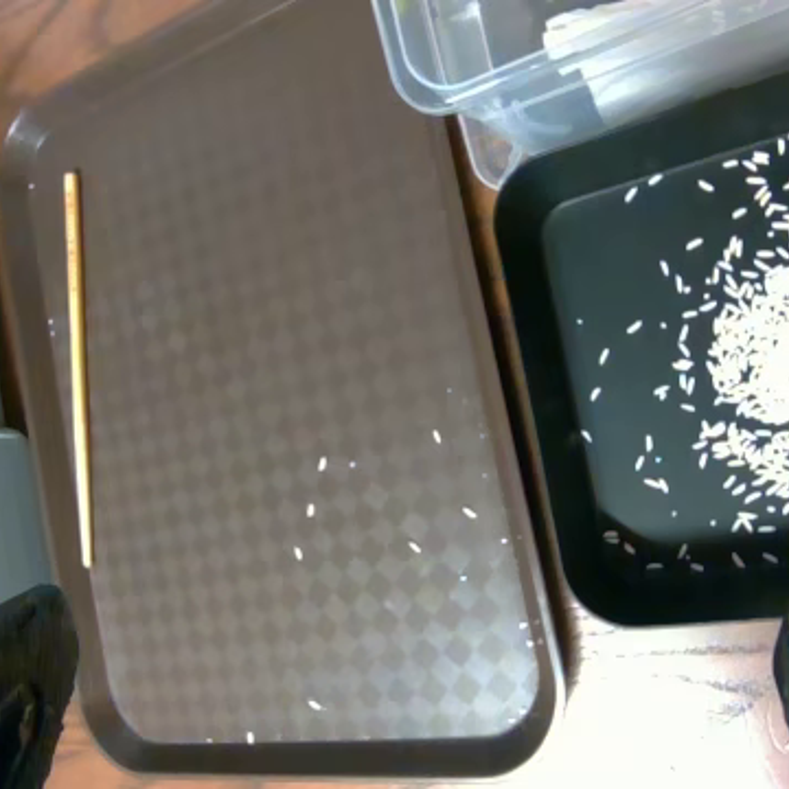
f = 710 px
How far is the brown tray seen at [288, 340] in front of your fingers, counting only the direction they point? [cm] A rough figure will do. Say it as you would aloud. Twenty-eight centimetres.
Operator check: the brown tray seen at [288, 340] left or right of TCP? Left.
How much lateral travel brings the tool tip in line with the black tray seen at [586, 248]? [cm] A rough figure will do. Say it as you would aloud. Seven centimetres right.
